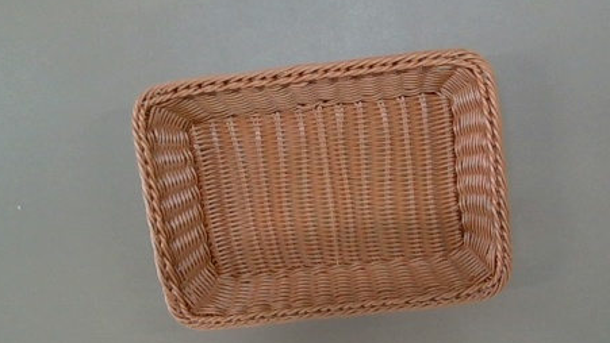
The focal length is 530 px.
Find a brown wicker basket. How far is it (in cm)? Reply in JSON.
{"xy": [325, 188], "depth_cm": 55.6}
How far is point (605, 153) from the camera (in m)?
0.553
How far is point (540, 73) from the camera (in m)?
0.542
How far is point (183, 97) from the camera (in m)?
0.493
